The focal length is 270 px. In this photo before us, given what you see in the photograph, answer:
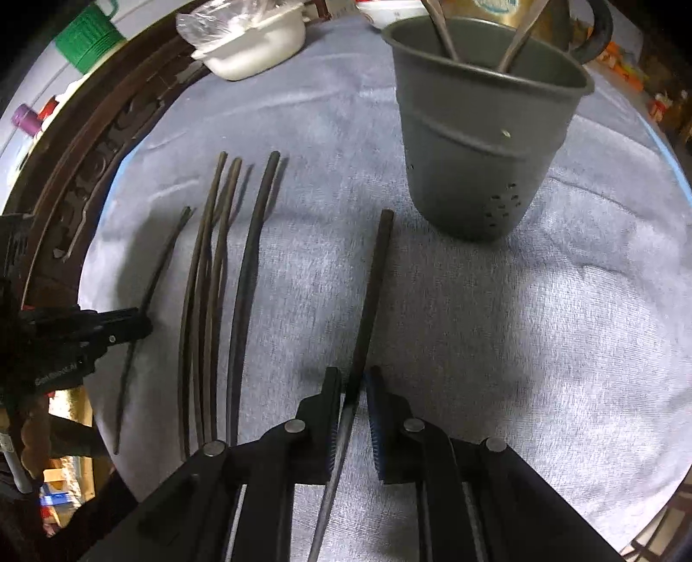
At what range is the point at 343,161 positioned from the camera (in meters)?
0.165

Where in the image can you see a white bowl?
[255,43]

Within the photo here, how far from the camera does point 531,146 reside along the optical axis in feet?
0.203

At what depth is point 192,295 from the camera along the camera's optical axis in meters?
0.164

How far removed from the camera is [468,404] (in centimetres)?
11.3

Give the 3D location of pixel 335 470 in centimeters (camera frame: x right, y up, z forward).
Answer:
(-0.7, -8.4, 11.6)

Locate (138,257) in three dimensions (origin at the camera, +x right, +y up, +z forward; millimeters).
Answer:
(-209, 47, 199)

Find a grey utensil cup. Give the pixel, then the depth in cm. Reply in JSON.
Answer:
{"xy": [476, 150], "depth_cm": 7.3}

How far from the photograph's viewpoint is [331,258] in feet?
0.482

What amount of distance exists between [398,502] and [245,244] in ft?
0.593

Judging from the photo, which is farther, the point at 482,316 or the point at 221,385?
the point at 221,385

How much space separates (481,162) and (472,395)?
0.103m

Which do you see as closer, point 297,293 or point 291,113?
point 297,293

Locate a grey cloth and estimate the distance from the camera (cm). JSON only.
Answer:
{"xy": [519, 324], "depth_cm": 11.5}

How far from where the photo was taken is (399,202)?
5.77 inches

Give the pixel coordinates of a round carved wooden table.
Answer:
[65,172]

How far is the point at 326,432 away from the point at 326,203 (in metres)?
0.132

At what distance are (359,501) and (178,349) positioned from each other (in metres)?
0.153

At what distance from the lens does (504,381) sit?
111mm

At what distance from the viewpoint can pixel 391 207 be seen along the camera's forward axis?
147 mm

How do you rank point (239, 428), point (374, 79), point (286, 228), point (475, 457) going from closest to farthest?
point (475, 457), point (239, 428), point (286, 228), point (374, 79)
